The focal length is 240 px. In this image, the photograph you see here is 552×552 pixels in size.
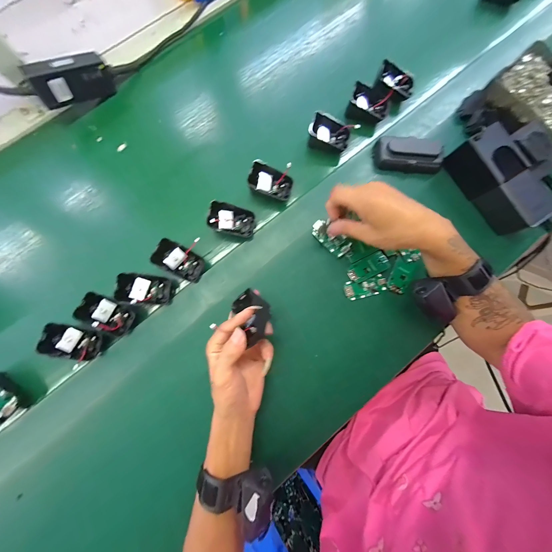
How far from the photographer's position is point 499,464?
236mm

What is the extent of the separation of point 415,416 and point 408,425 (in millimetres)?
20

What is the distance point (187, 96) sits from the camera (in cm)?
53.9

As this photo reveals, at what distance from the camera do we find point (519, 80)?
0.401m

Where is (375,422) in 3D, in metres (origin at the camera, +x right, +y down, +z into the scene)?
(0.168, 0.247, 0.401)

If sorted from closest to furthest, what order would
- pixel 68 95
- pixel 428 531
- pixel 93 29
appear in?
pixel 428 531
pixel 68 95
pixel 93 29

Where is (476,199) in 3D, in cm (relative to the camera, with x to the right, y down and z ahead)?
(32.5, -12.4, 38.4)

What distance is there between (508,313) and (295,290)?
273mm

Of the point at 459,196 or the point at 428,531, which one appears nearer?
the point at 428,531

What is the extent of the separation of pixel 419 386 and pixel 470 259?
0.867ft

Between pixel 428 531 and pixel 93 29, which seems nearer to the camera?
pixel 428 531

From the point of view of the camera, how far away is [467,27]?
0.574m

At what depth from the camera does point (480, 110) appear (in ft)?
1.263

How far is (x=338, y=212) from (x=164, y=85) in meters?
0.498

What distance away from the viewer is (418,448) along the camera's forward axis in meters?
0.352

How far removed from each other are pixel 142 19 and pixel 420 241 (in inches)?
25.97

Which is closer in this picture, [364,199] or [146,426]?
[364,199]

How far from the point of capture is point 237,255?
366 mm

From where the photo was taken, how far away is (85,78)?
15.29 inches

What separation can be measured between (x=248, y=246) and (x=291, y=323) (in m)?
0.138

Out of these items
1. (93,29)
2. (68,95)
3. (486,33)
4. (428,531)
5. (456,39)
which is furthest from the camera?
(456,39)

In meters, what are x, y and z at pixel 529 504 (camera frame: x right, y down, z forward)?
(0.201, 0.181, 0.188)

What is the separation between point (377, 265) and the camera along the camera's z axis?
364mm
